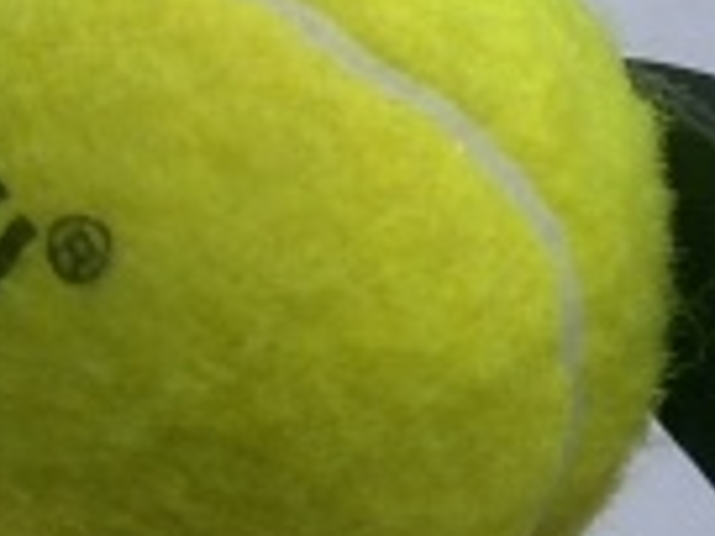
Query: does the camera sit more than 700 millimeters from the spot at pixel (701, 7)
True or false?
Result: false
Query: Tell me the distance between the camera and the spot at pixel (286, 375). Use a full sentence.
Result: The spot at pixel (286, 375) has a depth from the camera of 73 millimeters.
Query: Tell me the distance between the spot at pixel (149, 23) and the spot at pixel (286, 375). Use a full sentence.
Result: The Euclidean distance from the spot at pixel (149, 23) to the spot at pixel (286, 375) measures 25 millimeters.
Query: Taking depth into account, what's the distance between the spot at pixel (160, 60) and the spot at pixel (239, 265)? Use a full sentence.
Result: The segment joining the spot at pixel (160, 60) and the spot at pixel (239, 265) has a length of 14 millimeters.
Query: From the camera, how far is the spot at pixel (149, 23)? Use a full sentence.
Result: The depth of the spot at pixel (149, 23) is 74 millimeters.
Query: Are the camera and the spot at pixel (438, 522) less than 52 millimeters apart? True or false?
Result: false
